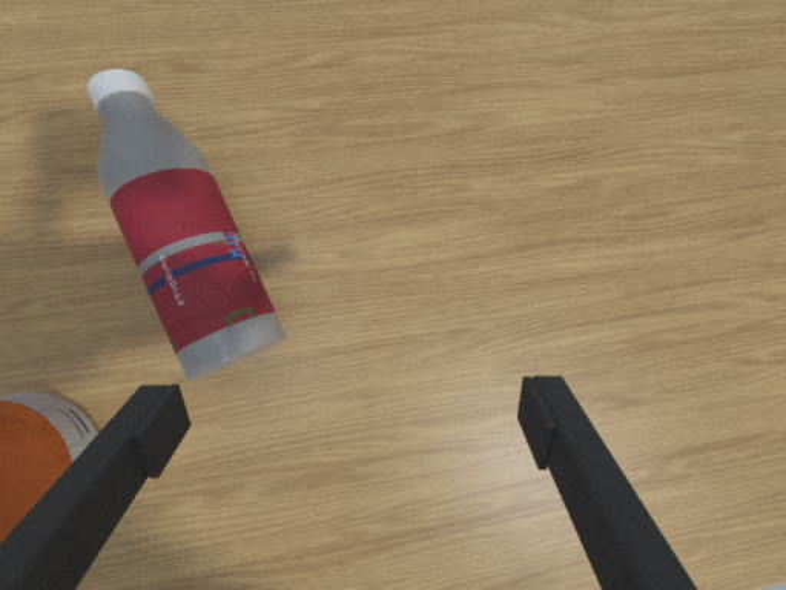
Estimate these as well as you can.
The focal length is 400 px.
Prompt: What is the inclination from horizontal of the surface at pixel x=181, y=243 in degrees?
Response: 10

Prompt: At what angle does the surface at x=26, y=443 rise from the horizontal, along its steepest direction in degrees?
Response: 0

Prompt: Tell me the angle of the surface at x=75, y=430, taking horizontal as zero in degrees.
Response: 90

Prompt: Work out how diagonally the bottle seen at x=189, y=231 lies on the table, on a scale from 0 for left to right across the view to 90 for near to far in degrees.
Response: 65

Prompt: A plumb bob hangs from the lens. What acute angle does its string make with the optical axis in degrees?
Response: 8

